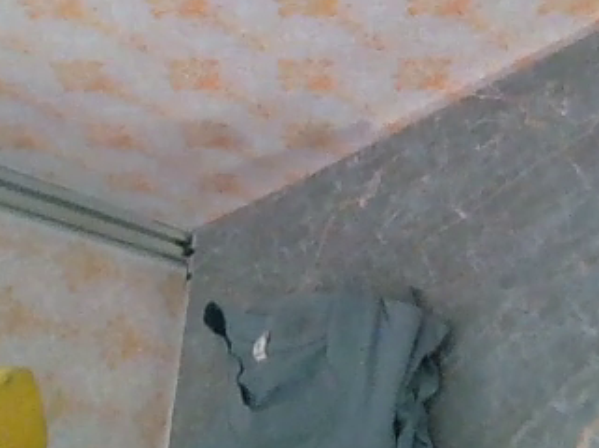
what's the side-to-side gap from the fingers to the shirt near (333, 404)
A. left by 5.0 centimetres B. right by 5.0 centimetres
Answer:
A.
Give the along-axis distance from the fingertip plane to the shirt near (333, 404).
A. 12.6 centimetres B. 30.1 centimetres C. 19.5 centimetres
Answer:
B.
